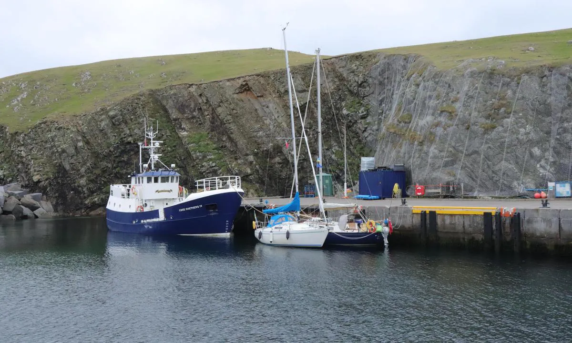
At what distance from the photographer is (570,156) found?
33844mm

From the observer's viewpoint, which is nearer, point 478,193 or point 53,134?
point 478,193

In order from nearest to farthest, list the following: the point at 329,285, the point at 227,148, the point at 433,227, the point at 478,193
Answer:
the point at 329,285, the point at 433,227, the point at 478,193, the point at 227,148

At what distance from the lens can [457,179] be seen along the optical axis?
38031 mm

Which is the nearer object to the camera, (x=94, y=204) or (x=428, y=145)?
(x=428, y=145)

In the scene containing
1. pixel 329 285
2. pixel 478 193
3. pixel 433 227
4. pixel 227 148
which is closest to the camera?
pixel 329 285

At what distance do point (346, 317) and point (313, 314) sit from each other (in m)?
1.41

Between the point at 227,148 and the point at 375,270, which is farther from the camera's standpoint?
the point at 227,148

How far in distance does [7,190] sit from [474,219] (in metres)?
61.0

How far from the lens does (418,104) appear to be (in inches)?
1790

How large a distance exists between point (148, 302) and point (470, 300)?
567 inches

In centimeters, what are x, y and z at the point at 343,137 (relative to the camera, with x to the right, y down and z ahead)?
(698, -408, 5778)

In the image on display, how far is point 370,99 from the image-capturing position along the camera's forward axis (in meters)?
57.2

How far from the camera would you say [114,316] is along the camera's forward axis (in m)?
20.1

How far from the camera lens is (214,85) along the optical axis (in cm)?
6512

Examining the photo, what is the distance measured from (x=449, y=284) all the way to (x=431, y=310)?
3911 mm

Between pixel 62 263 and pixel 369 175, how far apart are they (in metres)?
25.9

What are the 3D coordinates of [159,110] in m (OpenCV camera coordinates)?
(-17.68, -8.59, 66.69)

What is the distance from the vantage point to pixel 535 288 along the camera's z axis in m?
21.3

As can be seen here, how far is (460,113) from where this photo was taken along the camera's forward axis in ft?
132

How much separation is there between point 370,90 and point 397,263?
111 ft

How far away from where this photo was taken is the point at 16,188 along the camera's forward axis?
2613 inches

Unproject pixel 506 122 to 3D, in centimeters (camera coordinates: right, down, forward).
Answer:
(1719, -384, 3700)
